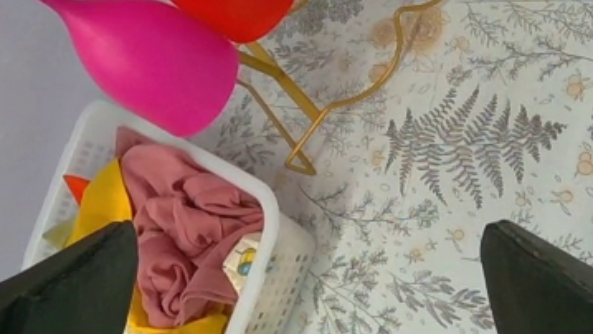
Input: How much reach is still needed along the approach axis to get level with the red cloth seen at [192, 217]? [m]
Output: 0.225 meters
Input: What's the sideways correction so the jaws line up with the red cloth seen at [192, 217]? [m]
Output: left by 0.101 meters
